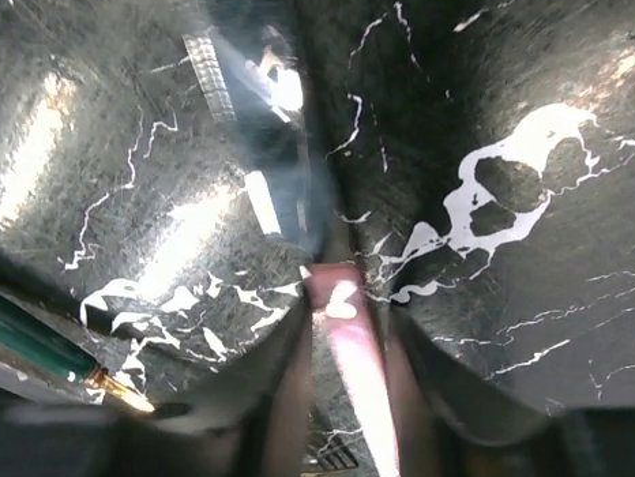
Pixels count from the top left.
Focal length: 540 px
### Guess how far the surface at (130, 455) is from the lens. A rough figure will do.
0.04 m

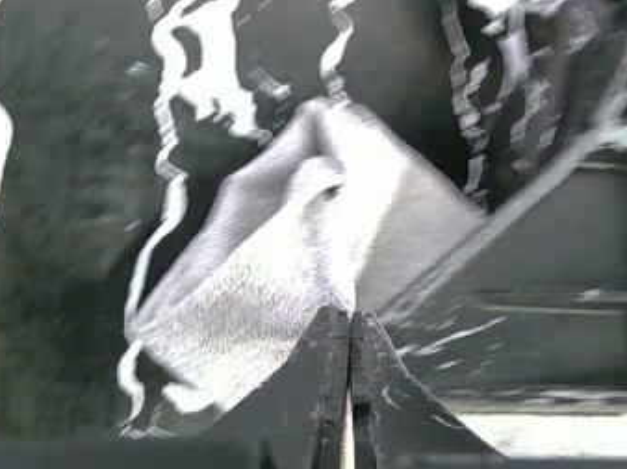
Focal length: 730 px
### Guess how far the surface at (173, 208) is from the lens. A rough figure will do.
0.19 m

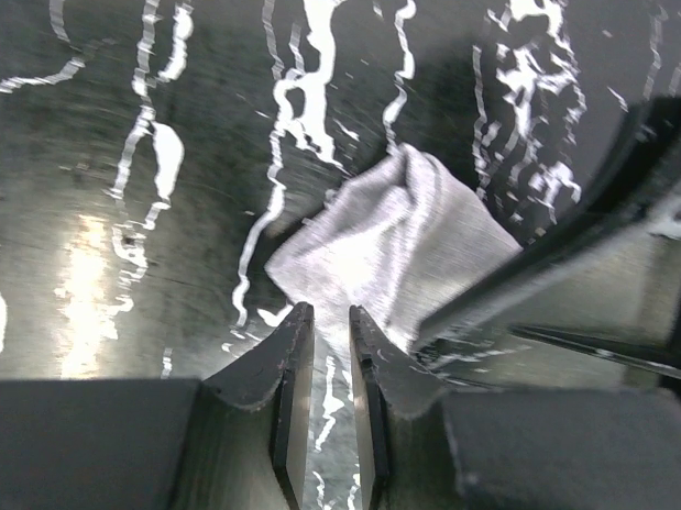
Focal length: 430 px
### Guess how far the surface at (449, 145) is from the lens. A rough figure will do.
0.19 m

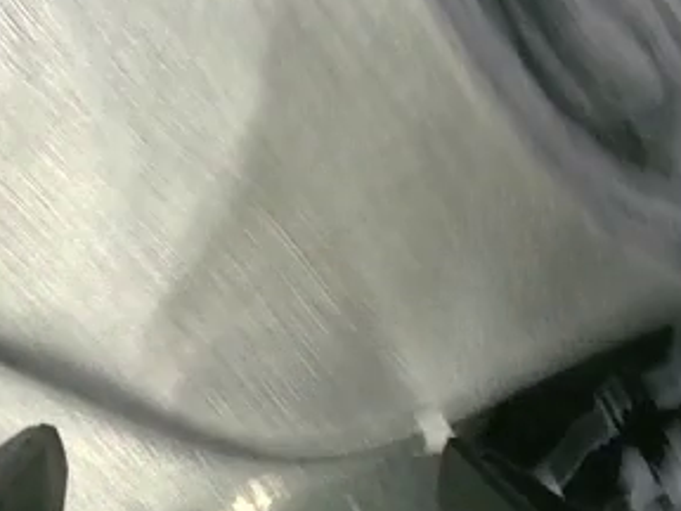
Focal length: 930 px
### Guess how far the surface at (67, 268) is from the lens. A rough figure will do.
0.17 m

